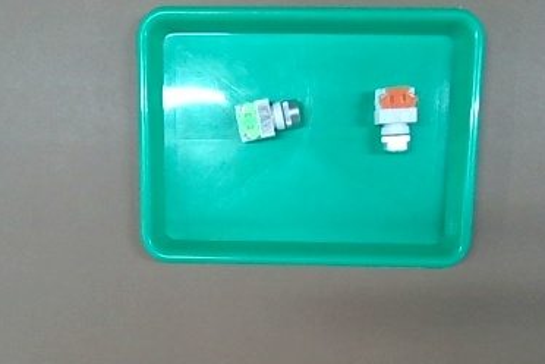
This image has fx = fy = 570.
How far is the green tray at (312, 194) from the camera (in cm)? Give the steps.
Physical size ~ 33.6 cm
Edges: (140, 135), (477, 138)
Size in pixels = sqrt((477 - 140)**2 + (138 - 135)**2) = 337 px
Depth = focal length * physical size / size in pixels = 570 * 33.6 / 337 = 56.8 cm
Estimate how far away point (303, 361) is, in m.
0.627
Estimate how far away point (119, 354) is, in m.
0.631
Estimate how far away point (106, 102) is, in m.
0.587
